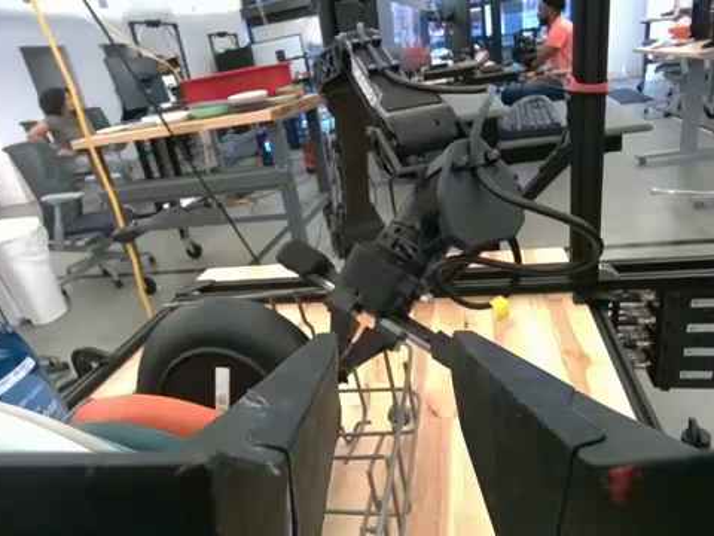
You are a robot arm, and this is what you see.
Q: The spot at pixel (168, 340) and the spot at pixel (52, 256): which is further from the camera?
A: Looks like the spot at pixel (52, 256).
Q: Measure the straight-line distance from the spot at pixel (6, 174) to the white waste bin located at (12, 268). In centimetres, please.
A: ~233 cm
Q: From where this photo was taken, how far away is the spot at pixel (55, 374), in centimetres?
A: Approximately 211 cm.
